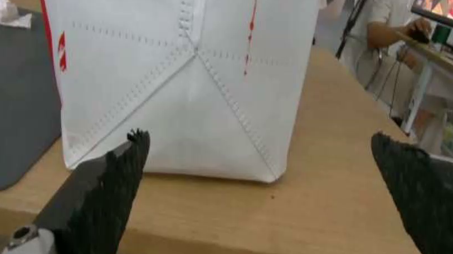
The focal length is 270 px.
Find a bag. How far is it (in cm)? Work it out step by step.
Position in the image: (194, 53)
Endpoints: (53, 61), (308, 61)
Apparent size = 308 − 53 = 255 px
Real size ≈ 21.1 cm
Distance from the camera = focal length × real size / apparent size = 270 × 21.1 / 255 = 22.3 cm
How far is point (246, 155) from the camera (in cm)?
25.3
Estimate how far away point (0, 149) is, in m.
0.246
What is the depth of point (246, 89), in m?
0.230
